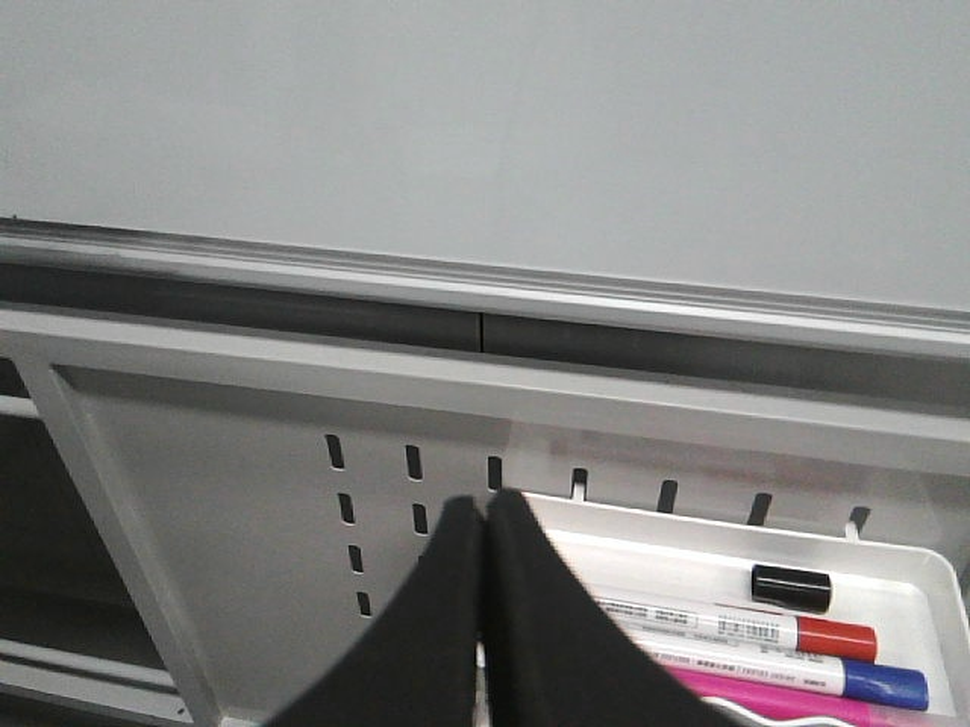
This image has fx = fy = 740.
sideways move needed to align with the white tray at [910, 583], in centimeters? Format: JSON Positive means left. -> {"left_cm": -18.2}
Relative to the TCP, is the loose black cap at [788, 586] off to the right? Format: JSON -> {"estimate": true}
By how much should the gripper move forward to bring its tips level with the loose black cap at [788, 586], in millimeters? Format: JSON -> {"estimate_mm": 168}
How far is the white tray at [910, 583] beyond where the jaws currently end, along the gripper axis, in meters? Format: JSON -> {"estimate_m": 0.165}
